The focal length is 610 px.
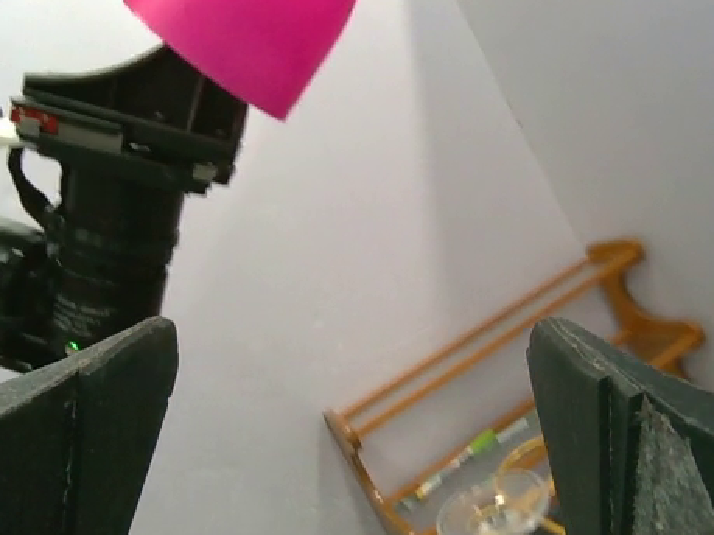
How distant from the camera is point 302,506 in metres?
0.794

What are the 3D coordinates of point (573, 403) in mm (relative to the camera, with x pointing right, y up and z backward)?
(42, -27, -118)

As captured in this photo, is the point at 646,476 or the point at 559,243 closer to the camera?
the point at 646,476

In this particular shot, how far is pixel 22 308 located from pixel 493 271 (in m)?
0.685

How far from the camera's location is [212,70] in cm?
24.1

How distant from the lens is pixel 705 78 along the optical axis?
0.648m

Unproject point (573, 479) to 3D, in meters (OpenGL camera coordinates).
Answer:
(0.043, -0.042, -0.119)

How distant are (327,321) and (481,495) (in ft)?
1.508

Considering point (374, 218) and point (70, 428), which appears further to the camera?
point (374, 218)

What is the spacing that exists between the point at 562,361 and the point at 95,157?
0.240 m

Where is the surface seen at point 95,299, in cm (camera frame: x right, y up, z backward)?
(-13.1, -1.6, -31.4)

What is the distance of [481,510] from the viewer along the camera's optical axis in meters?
0.363

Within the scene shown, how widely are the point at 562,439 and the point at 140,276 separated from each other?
0.810 feet

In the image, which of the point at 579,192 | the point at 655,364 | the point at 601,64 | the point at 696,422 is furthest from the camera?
the point at 579,192

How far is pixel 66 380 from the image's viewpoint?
100 mm

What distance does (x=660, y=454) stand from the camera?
0.083 metres

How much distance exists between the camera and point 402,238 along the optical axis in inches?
33.65

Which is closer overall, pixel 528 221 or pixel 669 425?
pixel 669 425

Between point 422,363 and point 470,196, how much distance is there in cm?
25.2

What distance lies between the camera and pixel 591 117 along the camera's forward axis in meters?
0.805

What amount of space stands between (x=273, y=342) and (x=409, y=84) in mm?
409

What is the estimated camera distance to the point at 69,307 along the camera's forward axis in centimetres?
31.8

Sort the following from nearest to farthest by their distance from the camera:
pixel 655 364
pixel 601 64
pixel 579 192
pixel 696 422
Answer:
1. pixel 696 422
2. pixel 601 64
3. pixel 655 364
4. pixel 579 192
